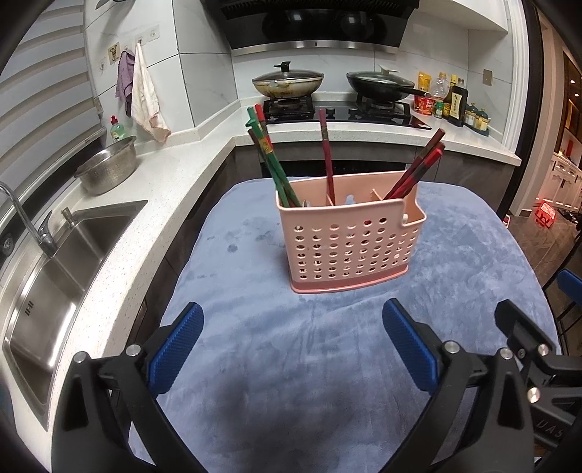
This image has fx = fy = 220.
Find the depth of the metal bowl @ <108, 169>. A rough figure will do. 52 centimetres
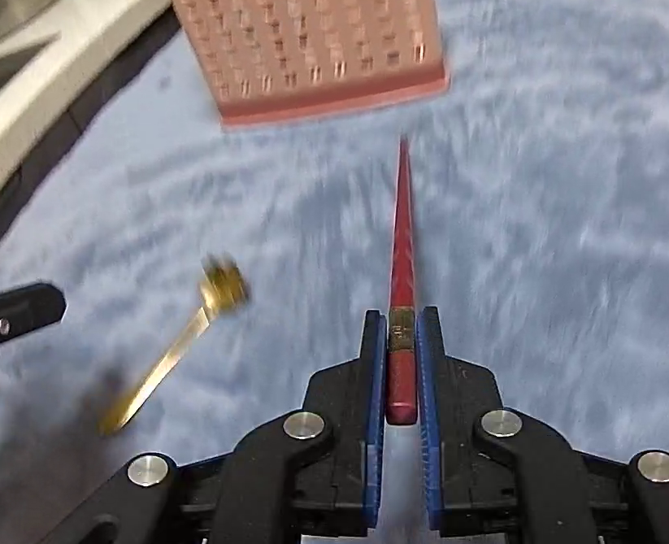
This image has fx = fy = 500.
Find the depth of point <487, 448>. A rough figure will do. 7 centimetres
